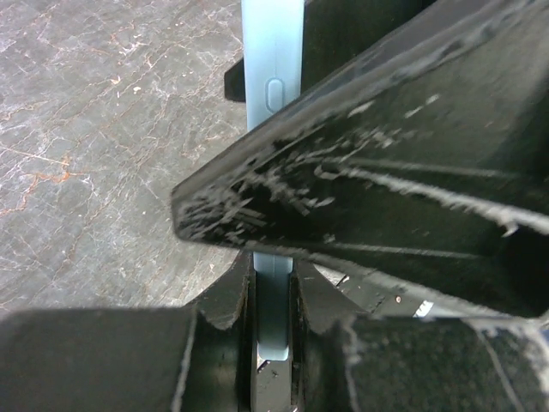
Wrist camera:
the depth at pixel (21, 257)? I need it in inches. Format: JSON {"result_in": 12.6}
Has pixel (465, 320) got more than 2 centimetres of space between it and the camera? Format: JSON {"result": true}
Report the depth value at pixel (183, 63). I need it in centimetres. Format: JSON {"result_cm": 44.0}
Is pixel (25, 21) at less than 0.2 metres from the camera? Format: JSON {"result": false}
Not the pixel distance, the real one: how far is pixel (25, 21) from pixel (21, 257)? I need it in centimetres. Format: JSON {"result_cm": 26.5}
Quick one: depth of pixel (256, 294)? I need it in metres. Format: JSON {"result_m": 0.108}
